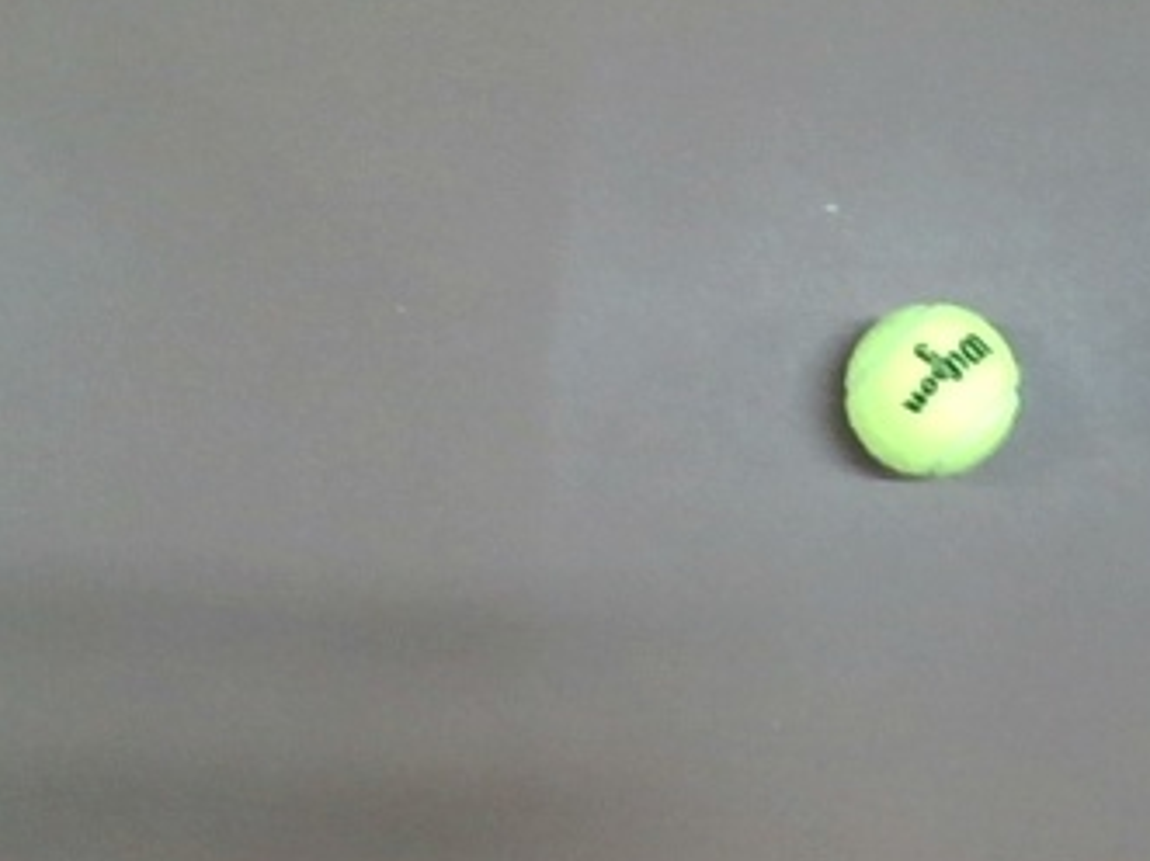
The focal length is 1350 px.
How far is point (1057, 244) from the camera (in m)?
0.564
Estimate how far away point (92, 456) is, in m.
0.561
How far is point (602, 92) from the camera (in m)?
0.549
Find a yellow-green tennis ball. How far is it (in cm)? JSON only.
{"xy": [936, 380], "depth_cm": 52.9}
